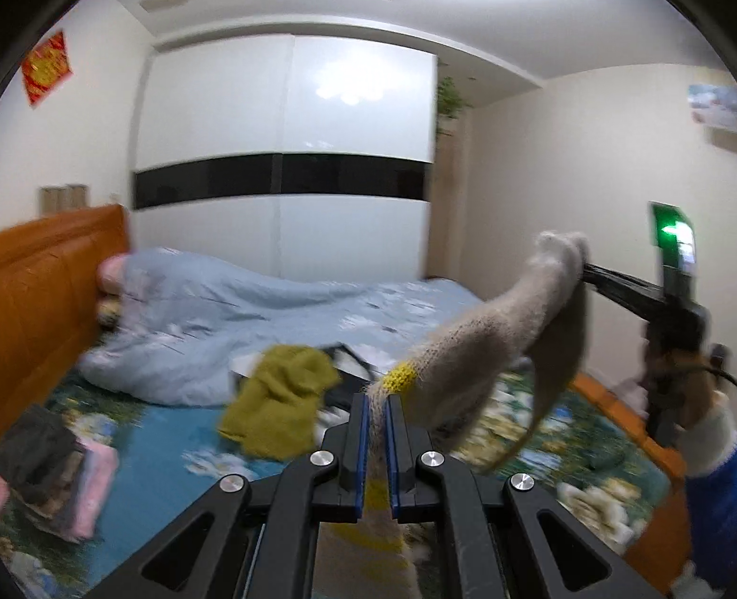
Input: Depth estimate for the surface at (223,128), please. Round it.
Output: Its depth is about 1.49 metres.
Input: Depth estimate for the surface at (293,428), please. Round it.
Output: Its depth is about 0.61 metres.
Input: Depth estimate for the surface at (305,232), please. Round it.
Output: Its depth is about 1.87 metres.
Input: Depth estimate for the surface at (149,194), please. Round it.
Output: Its depth is about 1.48 metres.
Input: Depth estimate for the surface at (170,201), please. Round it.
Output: Its depth is about 1.55 metres.
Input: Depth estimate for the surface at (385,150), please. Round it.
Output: Its depth is about 1.82 metres.
